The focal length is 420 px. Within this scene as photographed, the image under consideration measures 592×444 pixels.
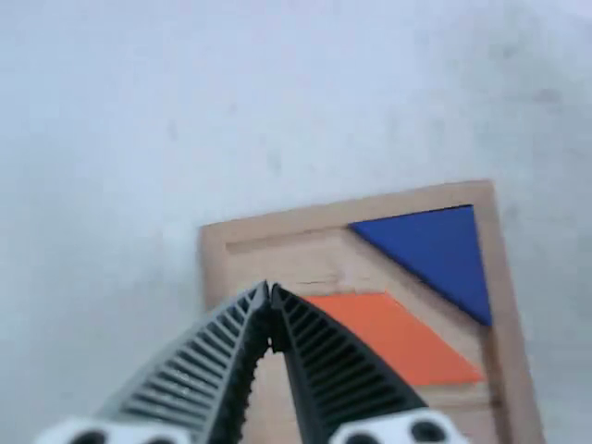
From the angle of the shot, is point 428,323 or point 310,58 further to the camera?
point 310,58

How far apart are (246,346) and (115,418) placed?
0.033 m

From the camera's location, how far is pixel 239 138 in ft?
0.611

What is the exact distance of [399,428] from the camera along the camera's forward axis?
7.4 centimetres

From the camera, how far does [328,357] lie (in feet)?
0.311

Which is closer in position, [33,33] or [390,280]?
[390,280]

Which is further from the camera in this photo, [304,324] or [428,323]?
[428,323]

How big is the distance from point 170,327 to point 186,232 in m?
0.041

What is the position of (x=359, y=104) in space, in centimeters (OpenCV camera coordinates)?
(2.8, -5.1, 18.1)

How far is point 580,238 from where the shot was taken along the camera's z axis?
0.161 meters

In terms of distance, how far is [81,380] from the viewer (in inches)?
7.02

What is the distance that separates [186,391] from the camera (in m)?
0.086

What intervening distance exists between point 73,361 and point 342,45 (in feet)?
0.593

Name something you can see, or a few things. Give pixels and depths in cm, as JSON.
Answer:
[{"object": "square wooden tray", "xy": [277, 243], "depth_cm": 17.6}, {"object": "blue triangle", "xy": [436, 254], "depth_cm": 16.0}]

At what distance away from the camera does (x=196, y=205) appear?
18.4 cm

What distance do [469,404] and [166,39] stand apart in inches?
8.02

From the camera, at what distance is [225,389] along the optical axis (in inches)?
3.40

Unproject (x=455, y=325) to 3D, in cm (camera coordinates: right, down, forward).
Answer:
(6.1, 3.9, 16.1)
